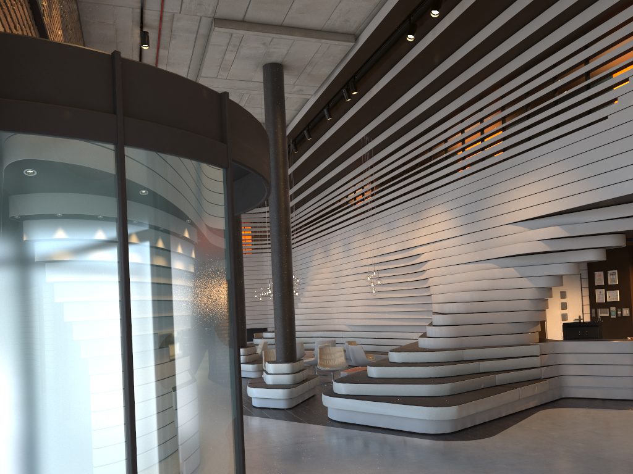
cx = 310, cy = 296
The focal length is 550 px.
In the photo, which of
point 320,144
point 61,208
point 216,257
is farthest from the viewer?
point 320,144

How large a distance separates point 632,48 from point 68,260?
291 inches

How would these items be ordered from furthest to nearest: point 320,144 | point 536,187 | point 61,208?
point 320,144, point 536,187, point 61,208

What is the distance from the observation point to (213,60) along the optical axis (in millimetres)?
9418

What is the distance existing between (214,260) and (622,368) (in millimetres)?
7859

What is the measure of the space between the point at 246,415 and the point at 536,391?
4416 millimetres

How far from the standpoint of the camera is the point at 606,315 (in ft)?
35.1

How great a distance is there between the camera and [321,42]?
898cm

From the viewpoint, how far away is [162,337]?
2.41 metres

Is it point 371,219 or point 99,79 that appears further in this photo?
point 371,219

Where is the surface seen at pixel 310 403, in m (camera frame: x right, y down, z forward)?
(0.01, 1.86, 9.36)

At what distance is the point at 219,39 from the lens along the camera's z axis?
8.70 meters

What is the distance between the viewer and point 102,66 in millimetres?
2290

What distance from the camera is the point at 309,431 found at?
23.9 feet

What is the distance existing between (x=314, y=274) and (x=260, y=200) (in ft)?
46.8

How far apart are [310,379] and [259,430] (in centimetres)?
255

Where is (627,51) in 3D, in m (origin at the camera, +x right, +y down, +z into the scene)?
(3.99, -3.08, 6.85)

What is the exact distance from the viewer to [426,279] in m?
12.1

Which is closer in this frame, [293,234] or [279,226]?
[279,226]

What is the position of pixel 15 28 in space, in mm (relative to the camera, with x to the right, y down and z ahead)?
(-1749, -1589, 3237)

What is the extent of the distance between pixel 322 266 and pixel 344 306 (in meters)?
2.22

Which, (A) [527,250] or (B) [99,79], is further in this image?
(A) [527,250]

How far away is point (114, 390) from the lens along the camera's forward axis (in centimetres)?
225
